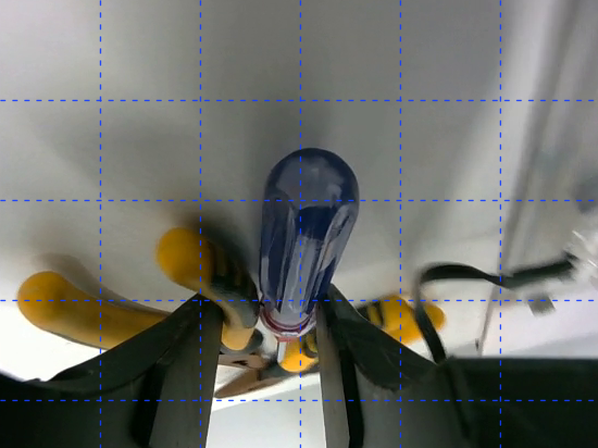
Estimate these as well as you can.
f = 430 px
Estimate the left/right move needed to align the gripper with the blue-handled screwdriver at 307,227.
Right: 1.1 centimetres.

